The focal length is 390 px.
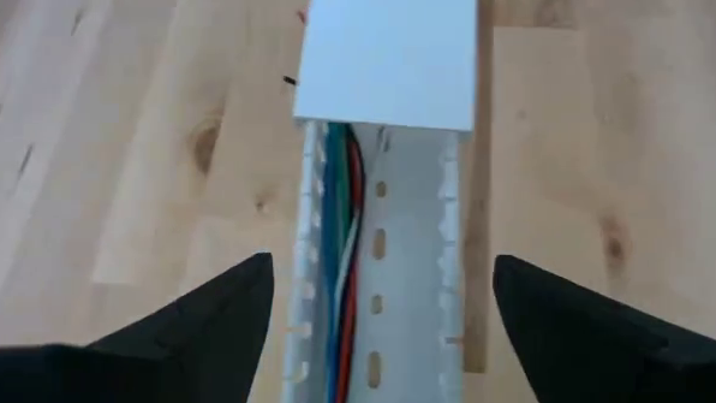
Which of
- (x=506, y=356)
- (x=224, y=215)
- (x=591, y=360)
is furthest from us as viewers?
(x=224, y=215)

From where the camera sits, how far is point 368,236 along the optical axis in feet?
0.557

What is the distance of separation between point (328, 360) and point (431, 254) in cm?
6.0

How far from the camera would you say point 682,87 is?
18.1 centimetres

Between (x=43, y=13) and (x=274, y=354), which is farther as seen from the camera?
(x=43, y=13)

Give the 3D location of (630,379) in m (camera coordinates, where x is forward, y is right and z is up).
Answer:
(0.063, 0.044, -0.029)

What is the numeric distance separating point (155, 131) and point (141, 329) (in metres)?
0.161

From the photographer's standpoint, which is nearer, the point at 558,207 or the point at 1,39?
the point at 558,207

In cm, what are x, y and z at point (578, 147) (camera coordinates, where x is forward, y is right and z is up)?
(17.6, 9.9, 2.4)

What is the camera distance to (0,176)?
19.8 cm

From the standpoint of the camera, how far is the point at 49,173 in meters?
0.196

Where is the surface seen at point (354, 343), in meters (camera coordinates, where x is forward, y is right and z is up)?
(0.156, -0.001, -0.057)

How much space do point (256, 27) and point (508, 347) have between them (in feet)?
0.662

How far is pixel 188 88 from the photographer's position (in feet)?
0.675

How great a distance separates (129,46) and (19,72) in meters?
0.066

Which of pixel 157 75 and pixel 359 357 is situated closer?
pixel 359 357

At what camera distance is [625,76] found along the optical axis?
18.5cm

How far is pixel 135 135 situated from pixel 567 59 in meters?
0.220

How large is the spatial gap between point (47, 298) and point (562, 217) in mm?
234

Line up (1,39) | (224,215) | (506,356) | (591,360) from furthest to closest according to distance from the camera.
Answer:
(1,39), (224,215), (506,356), (591,360)

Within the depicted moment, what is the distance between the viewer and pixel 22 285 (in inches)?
7.00

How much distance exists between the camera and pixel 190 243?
177mm

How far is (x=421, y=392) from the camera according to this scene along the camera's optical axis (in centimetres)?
14.8
